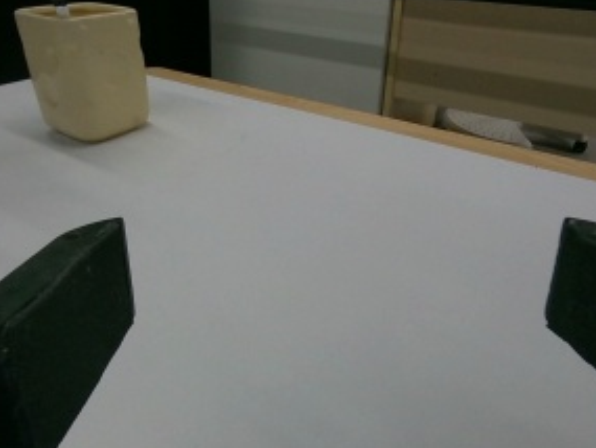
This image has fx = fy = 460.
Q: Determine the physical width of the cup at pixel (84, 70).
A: 0.100 m
